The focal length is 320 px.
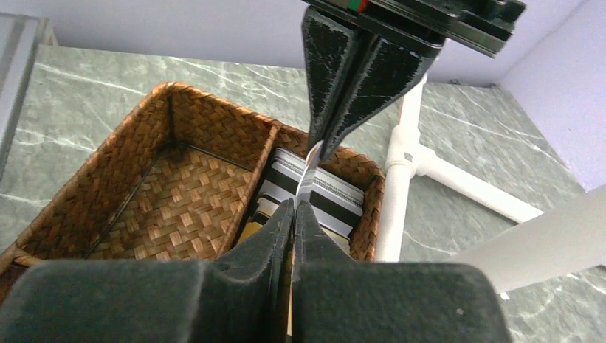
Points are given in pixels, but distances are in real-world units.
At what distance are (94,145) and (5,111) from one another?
0.247 ft

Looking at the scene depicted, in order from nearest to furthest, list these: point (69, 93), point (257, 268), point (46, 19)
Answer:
point (257, 268)
point (69, 93)
point (46, 19)

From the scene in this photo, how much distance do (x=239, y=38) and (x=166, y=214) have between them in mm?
236

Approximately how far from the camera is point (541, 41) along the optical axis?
0.540 m

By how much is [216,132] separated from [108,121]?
4.20 inches

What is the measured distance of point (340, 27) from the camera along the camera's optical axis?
0.390 feet

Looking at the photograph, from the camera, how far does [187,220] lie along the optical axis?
269 millimetres

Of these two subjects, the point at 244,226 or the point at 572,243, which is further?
the point at 244,226

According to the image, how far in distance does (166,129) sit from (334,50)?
0.664 ft

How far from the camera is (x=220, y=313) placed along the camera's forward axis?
39mm

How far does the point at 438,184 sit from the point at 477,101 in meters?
0.232

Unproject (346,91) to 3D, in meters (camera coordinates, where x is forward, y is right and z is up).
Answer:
(0.139, 0.019, 0.035)

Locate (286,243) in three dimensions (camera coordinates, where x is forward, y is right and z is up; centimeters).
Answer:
(9.6, -0.5, -2.2)

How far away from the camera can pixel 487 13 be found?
0.334ft

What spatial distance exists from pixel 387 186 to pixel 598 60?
1.393 ft

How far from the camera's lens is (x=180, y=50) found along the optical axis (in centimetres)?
38.8

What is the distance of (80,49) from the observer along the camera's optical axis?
0.335 m

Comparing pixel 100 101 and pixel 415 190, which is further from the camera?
pixel 415 190

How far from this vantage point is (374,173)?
0.846 ft

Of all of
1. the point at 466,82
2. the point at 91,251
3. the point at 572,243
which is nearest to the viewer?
the point at 572,243

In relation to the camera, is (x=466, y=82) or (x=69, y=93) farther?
(x=466, y=82)

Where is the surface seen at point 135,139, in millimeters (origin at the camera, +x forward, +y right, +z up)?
(237, -124, 23)

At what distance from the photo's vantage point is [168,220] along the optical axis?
0.264 metres
